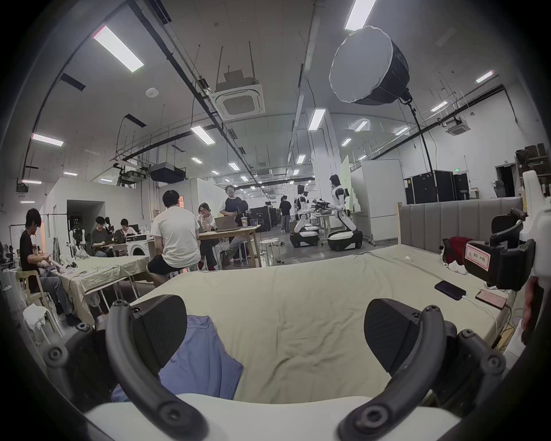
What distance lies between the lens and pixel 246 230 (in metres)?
2.039

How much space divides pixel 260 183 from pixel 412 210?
783.0cm

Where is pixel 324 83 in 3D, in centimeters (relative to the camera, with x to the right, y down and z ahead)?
(155.7, -439.9, 387.1)

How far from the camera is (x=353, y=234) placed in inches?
115.68

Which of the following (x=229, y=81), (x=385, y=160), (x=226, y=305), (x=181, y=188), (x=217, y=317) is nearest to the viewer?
(x=217, y=317)

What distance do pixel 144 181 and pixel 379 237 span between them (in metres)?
9.103

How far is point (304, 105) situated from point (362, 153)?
12.838ft

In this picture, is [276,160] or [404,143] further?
[276,160]

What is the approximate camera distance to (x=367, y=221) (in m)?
3.172

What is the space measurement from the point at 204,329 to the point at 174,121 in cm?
672.2

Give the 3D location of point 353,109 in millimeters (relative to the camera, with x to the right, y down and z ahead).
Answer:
(3289, -4725, 5348)

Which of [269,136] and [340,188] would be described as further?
[269,136]

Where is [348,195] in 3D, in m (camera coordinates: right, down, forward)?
(1.454, -0.514, 3.041)

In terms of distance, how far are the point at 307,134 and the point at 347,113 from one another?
6.962ft

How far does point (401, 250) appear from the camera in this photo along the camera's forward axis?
3.391ft

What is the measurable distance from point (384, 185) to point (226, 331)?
3632 millimetres

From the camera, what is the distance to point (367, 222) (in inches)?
125.01

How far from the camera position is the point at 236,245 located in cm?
321.2

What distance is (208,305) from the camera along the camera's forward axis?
69.7 centimetres

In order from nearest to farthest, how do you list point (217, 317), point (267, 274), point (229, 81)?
point (217, 317) < point (267, 274) < point (229, 81)

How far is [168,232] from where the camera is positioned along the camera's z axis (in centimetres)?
140.8

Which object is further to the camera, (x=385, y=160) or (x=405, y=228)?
(x=385, y=160)

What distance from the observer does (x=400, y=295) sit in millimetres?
513
